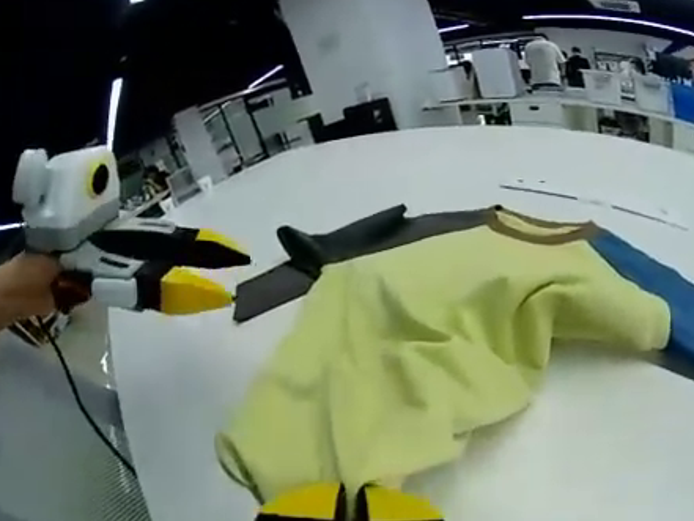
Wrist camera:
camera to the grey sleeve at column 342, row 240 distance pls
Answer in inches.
15.2
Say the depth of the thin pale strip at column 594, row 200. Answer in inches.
14.2
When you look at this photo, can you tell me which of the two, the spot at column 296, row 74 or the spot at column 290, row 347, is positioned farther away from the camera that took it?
spot at column 296, row 74
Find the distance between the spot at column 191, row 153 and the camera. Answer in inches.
208.5
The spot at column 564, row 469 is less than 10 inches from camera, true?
yes
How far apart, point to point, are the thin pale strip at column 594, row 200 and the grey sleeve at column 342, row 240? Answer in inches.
13.8
